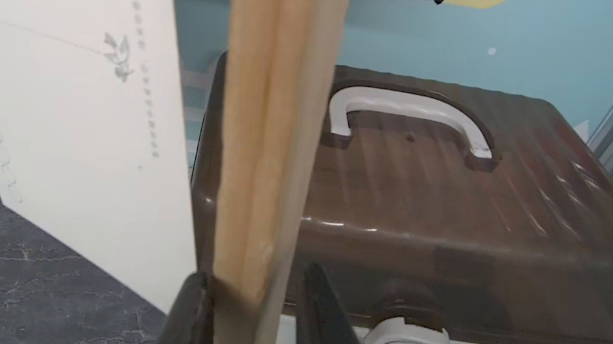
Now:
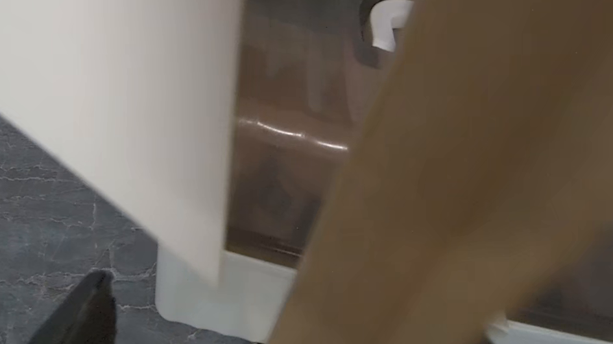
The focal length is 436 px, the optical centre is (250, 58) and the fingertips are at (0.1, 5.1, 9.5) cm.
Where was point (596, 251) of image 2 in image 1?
[505, 279]
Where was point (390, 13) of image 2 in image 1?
[347, 99]
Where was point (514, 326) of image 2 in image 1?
out of view
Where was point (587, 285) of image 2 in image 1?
[510, 306]
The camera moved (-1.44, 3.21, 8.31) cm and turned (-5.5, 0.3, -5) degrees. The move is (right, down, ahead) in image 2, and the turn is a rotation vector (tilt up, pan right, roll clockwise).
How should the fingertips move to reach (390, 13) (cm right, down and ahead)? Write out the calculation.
In image 1: (347, 99)
Lens distortion: small, but non-square pixels can throw off triangulation
Depth ≈ 28.1 cm
Right of the camera ≈ 9.1 cm
Down from the camera ≈ -2.7 cm
Offset = (right, down, depth) - fingertips = (9.1, -2.7, 28.1) - (0.1, 5.1, 9.5) = (9.0, -7.8, 18.6) cm
Between the fingers? no
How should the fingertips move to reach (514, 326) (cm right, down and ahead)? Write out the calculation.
In image 1: out of view, so can't triangulate
Depth ≈ 24.0 cm
Right of the camera ≈ 14.5 cm
Down from the camera ≈ 13.8 cm
Offset = (right, down, depth) - fingertips = (14.5, 13.8, 24.0) - (0.1, 5.1, 9.5) = (14.4, 8.7, 14.5) cm
Between the fingers? no
